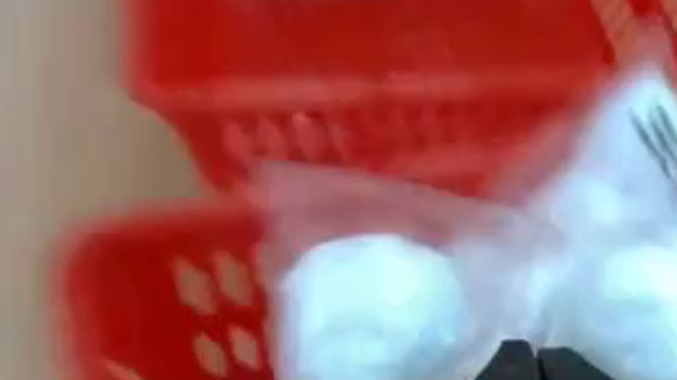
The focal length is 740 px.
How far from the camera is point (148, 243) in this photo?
0.405 feet

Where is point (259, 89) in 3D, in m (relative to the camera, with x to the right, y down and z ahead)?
(-0.014, -0.019, 0.148)

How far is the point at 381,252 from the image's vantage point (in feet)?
0.385

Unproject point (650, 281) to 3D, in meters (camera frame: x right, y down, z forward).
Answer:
(0.047, 0.014, 0.103)

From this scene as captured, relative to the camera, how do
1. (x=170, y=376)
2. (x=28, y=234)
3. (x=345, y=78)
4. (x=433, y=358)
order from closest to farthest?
(x=433, y=358)
(x=170, y=376)
(x=28, y=234)
(x=345, y=78)

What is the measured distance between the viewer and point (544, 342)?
10.6 centimetres

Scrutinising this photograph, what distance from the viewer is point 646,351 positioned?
9.8cm

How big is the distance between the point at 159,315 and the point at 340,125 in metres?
0.051

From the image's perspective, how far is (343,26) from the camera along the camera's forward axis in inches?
9.45

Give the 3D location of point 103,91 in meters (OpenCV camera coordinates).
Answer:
(-0.062, -0.026, 0.212)

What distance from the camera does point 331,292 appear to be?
0.114 meters

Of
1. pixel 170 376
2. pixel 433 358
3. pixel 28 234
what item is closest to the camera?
pixel 433 358

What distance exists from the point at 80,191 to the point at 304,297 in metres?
0.093

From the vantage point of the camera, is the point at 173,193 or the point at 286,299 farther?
the point at 173,193

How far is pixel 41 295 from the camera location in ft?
0.556

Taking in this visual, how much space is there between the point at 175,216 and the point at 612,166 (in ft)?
0.253

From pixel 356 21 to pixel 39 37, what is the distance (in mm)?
91

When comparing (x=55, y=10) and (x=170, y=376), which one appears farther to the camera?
(x=55, y=10)

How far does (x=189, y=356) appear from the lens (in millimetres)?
142

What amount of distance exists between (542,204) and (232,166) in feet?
0.209

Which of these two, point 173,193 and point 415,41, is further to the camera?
point 415,41

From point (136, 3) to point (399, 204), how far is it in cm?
7.2

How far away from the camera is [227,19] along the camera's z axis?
0.780 feet
